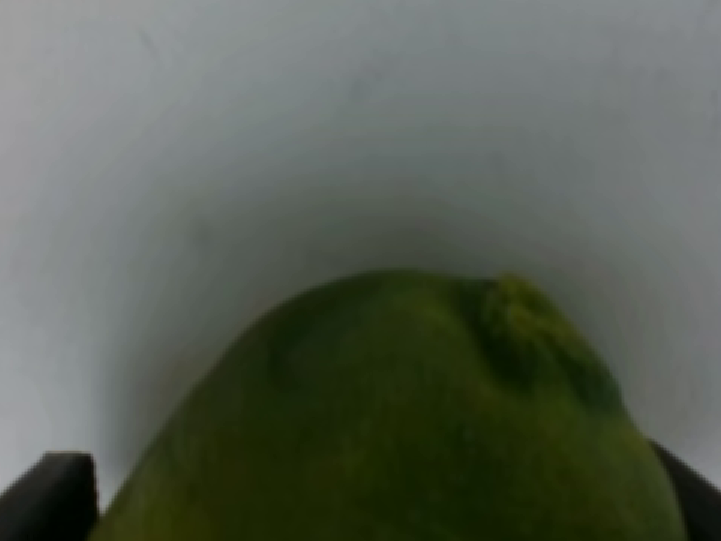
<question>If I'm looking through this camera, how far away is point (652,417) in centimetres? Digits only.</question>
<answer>13.6</answer>
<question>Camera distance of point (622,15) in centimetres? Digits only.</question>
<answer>12.0</answer>
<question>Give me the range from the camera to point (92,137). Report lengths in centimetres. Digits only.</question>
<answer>12.3</answer>
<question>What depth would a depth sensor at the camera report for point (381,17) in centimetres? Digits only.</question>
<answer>11.9</answer>
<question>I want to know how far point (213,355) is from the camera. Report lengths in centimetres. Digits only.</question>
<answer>13.2</answer>
